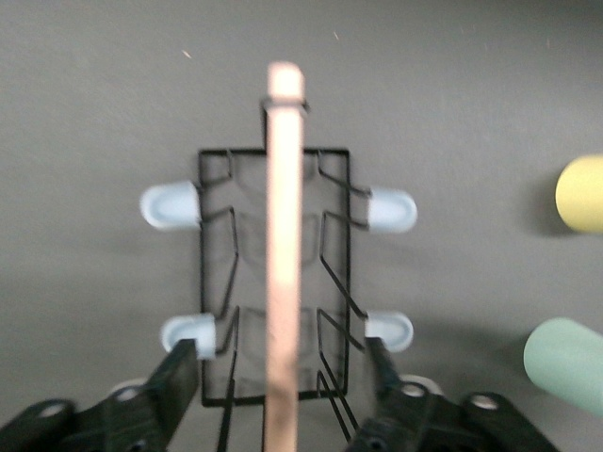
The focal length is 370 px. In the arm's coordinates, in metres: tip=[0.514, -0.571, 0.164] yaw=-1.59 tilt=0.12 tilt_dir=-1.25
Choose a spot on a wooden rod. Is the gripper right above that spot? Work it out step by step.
Wooden rod: pixel (283, 254)
Where the gripper would land: (281, 364)
Error right in the picture ~ 0.002 m
Error up in the picture ~ 0.051 m
Picture right, in the arm's axes = (cos(yaw), sin(yaw)) = (cos(-1.59), sin(-1.59)) = (-0.019, -1.000)
Picture up, in the arm's axes = (-sin(yaw), cos(yaw)) = (1.000, -0.019)
Move = error right * picture right + error up * picture up = 0.002 * (-0.019, -1.000) + 0.051 * (1.000, -0.019) = (0.051, -0.003) m
Goal = tip + move = (0.514, -0.571) + (0.051, -0.003) = (0.565, -0.574) m
Length of the move = sqrt(0.051**2 + (-0.003)**2) = 0.051 m
Lined up (within 0.02 m)? 0.051 >= 0.02, so no
